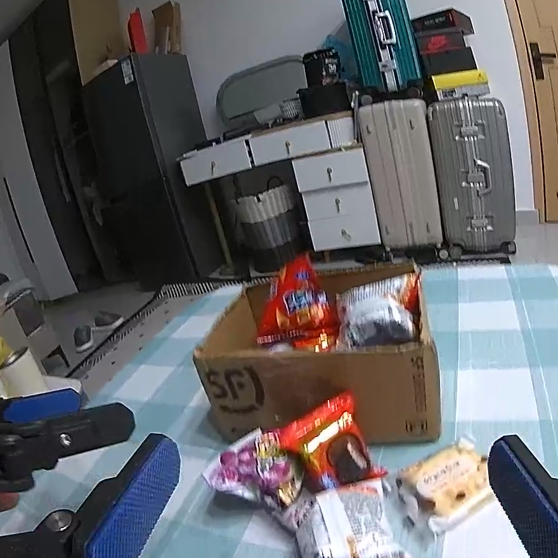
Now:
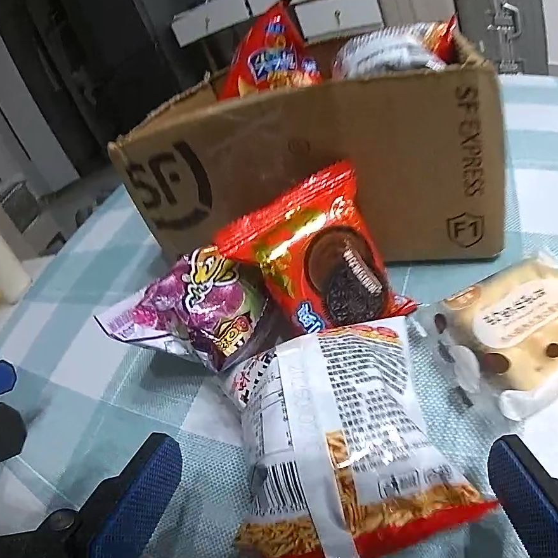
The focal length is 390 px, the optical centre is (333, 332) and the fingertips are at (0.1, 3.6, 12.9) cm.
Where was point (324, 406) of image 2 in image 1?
[343, 525]
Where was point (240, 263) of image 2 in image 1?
[289, 449]
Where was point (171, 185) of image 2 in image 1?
[237, 388]
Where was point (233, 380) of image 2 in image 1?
[289, 514]
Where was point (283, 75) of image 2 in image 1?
[306, 309]
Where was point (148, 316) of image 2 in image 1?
[230, 474]
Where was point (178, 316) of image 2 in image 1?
[253, 478]
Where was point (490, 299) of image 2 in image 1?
[427, 469]
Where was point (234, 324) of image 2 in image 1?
[288, 484]
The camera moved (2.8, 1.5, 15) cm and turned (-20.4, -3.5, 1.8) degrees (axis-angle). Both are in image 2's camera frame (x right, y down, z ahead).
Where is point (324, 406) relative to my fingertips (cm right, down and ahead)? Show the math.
Same point in image 1: (343, 525)
Lens distortion: too large to triangulate
Depth by eye: about 12.4 cm
Right of the camera = (x - centre x) * depth / focal length = (324 - 333) * 12.4 / 390 = -0.3 cm
Down from the camera = (y - centre y) * depth / focal length = (406 - 332) * 12.4 / 390 = 2.4 cm
From the fingertips = (right, down, depth) - fingertips = (-0.3, 2.4, 12.4) - (0.1, 3.6, 12.9) = (-0.4, -1.2, -0.5) cm
Between the fingers? maybe
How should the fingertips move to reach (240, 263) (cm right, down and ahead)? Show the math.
Same point in image 1: (289, 449)
Lens distortion: small
Without the rotation = (289, 449) rotated by (20.4, 3.5, -1.8) degrees = (316, 307)
Disparity in x = 316 - 240 = 76 px
Pixels from centre = 316 - 333 = -17 px
Depth = (focal length * move right - pixels from centre * move ahead) / disparity = (390 * 2.8 - (-17) * 15) / 76 = (1092 - (-255)) / 76 = 1347 / 76 = 17.7 cm
Right of the camera = (x - centre x) * depth / focal length = (240 - 333) * 17.7 / 390 = -4.2 cm
Down from the camera = (y - centre y) * depth / focal length = (263 - 332) * 17.7 / 390 = -3.1 cm
From the fingertips = (right, down, depth) - fingertips = (-4.2, -3.1, 17.7) - (0.1, 3.6, 12.9) = (-4.3, -6.7, 4.8) cm
Between the fingers? no
